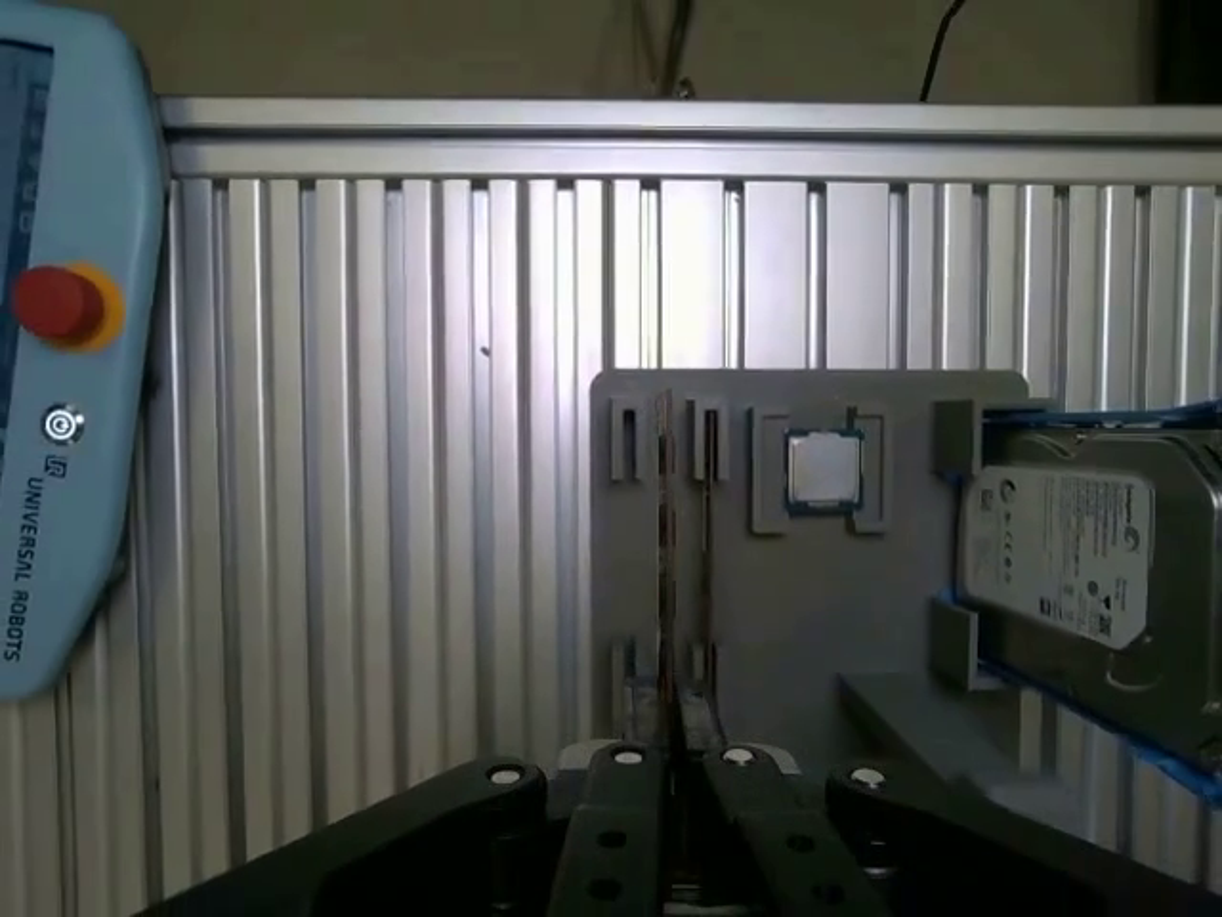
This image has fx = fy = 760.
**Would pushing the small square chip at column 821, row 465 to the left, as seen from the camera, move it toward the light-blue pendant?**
yes

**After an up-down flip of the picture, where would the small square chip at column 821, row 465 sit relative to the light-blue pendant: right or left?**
right

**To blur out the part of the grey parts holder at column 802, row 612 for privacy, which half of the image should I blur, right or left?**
right

